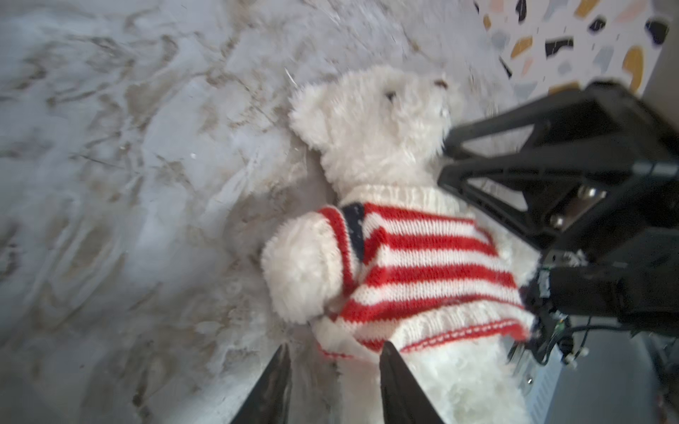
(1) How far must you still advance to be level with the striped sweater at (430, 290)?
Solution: 3.4cm
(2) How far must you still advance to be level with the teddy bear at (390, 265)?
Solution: 3.4cm
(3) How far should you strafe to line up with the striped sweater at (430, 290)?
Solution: right 5.0cm
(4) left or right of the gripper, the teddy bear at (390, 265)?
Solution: right
